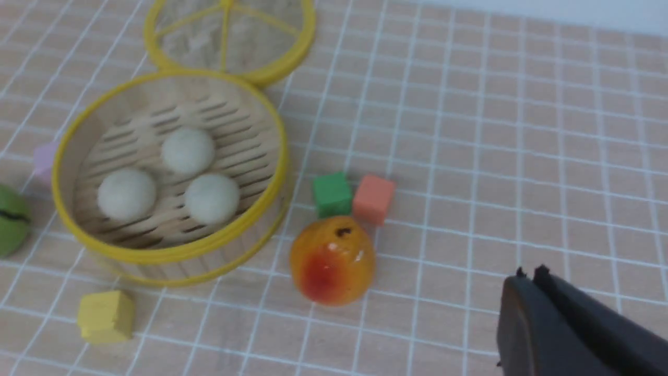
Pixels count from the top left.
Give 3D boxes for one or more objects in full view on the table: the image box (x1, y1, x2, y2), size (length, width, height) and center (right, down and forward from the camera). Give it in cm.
- orange pumpkin: [290, 216, 375, 306], [7.5, 5.8, 8.7], [-0.2, 7.4, 42.6] cm
- yellow block: [77, 290, 135, 344], [4.0, 3.7, 3.7], [-20.0, 11.9, 42.8] cm

